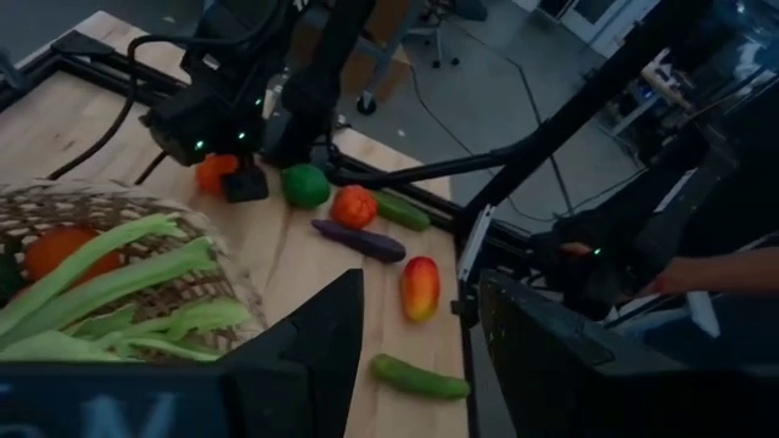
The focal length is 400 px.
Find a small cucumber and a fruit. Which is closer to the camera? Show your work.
Small cucumber: at (412, 378), depth ≈ 53.8 cm
Fruit: at (304, 180), depth ≈ 64.0 cm
Compare the depths: 53.8 < 64.0
Answer: small cucumber
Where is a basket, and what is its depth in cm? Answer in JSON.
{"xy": [44, 205], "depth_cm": 32.7}
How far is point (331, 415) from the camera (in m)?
0.070
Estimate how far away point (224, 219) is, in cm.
56.9
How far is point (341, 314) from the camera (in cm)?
7.6
